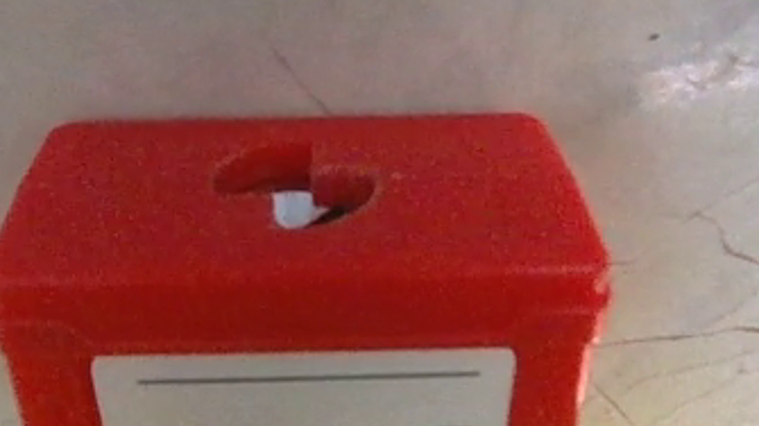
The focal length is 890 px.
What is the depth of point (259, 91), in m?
0.068
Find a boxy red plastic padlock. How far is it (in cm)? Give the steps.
Location: (295, 338)
Edge pixels: (19, 403), (576, 403)
Size in the image = 576 - 19 = 557 px
Physical size ~ 3.6 cm
Distance from the camera = focal length * physical size / size in the image = 890 * 3.6 / 557 = 5.8 cm
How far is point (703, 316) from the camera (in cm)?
8.0
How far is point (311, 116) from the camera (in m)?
0.069
